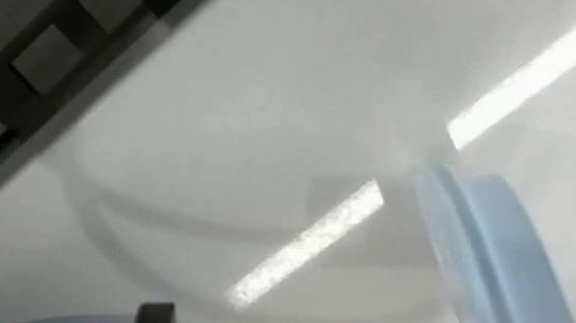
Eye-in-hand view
The camera sees pixel (151, 130) at a depth of 214 millimeters.
Measured from the camera, pixel (337, 255) is 233 millimeters away.
The straight-line distance between pixel (562, 33) and pixel (561, 139) is 30 millimeters.
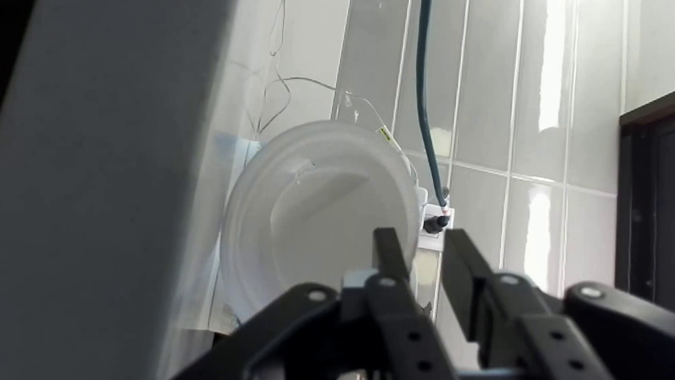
The camera sees pixel (14, 78) at a depth of 95 millimeters.
Measured from the camera, pixel (552, 352) is 92 millimeters away.
The straight-line distance between pixel (430, 94) and pixel (123, 32) is 719 millimeters.
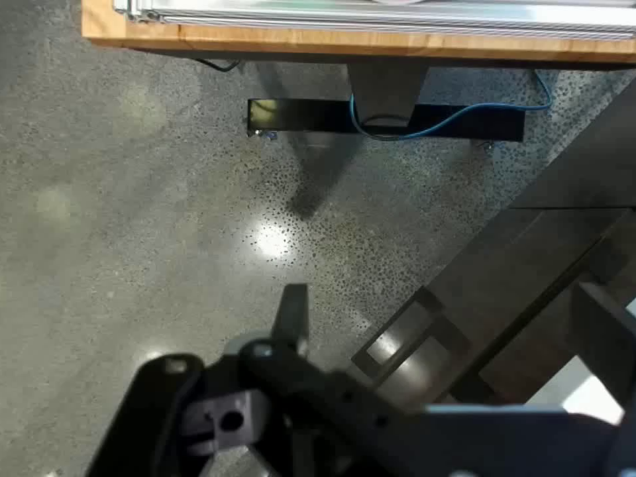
The camera sees pixel (153, 366) at a depth of 109 millimeters.
Measured from the camera, pixel (300, 132) is 1290 millimeters away.
The straight-line distance between pixel (440, 329) and pixel (153, 366) is 661 millimeters.
